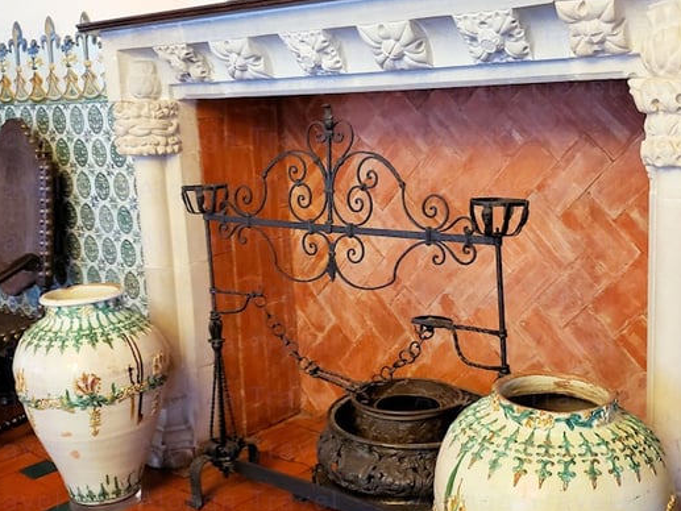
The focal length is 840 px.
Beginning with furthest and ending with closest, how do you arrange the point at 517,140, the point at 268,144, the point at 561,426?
the point at 268,144 → the point at 517,140 → the point at 561,426

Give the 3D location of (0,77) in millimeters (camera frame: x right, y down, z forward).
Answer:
(-1350, -709, 3413)

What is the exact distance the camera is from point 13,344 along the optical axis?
3.08 metres

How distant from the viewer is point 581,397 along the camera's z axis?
1742 mm

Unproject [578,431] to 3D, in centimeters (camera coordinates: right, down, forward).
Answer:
(44, 32, 151)

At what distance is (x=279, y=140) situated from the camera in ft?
9.62

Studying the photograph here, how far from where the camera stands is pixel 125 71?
8.71 ft

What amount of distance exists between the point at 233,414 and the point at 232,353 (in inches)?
8.9

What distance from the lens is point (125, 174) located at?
9.61ft

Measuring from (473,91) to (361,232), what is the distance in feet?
2.13

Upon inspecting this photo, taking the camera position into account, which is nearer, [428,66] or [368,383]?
[428,66]

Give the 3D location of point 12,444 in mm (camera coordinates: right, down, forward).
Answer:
(-1186, 685, 3084)

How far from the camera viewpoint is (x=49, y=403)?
2388 millimetres

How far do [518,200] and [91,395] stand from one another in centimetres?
131

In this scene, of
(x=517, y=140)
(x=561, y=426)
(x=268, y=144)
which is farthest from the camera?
(x=268, y=144)

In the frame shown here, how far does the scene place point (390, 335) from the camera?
2824 mm

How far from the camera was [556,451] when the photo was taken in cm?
149

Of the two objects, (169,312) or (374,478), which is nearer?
(374,478)

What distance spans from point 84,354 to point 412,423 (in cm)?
94

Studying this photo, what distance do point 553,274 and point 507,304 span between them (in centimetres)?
19

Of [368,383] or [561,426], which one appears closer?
[561,426]

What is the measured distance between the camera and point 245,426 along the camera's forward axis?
298 cm

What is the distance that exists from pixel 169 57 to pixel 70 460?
120 cm
